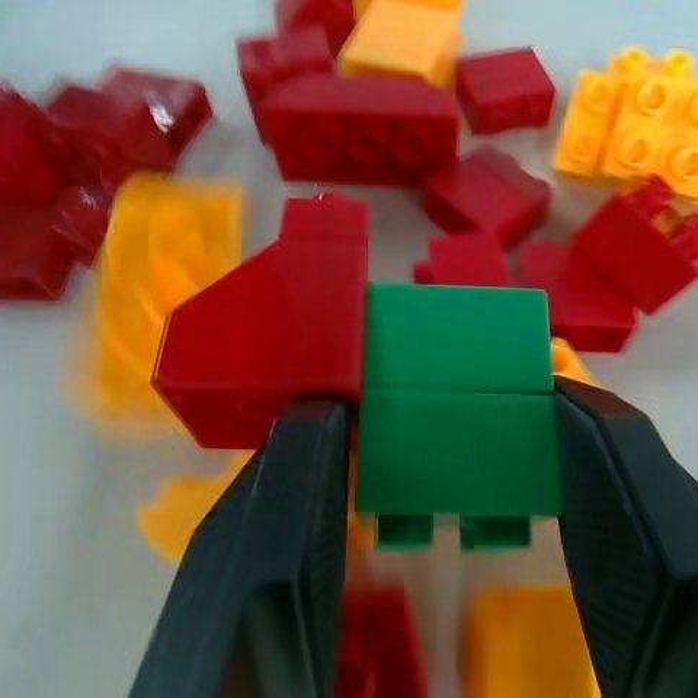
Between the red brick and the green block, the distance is 1.3 inches.
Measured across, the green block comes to 1.2 inches.
